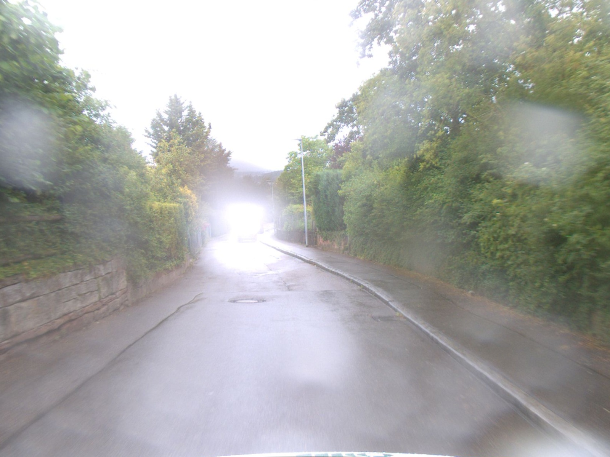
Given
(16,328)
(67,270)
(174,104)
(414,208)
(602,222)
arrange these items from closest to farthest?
(602,222), (16,328), (67,270), (414,208), (174,104)

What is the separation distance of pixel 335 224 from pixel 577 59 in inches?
767

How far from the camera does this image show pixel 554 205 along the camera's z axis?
744cm

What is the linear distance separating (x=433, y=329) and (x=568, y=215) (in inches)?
94.6

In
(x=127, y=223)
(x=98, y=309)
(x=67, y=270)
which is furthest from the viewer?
(x=127, y=223)

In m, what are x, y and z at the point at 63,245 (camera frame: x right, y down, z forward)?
(-3.50, 0.23, 8.97)

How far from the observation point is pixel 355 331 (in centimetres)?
877

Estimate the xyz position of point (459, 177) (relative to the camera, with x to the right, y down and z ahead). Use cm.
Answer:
(279, -88, 1105)

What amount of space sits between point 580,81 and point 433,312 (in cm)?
411

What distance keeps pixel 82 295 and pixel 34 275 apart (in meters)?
1.81

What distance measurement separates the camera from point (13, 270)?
714 cm

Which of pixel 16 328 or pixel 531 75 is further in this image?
pixel 531 75

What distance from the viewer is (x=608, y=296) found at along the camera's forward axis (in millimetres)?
6747

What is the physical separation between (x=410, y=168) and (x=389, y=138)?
6.40 ft

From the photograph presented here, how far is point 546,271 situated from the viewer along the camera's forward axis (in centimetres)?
770

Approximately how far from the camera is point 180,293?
14.8 meters

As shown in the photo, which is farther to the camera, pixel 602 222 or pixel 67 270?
pixel 67 270

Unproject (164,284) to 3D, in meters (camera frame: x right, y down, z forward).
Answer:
(-3.69, 1.41, 16.30)

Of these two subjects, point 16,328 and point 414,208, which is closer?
point 16,328

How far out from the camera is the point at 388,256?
62.8ft

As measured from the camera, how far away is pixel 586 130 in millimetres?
6777

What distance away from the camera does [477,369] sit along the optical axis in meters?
6.32

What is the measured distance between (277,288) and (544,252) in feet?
27.9
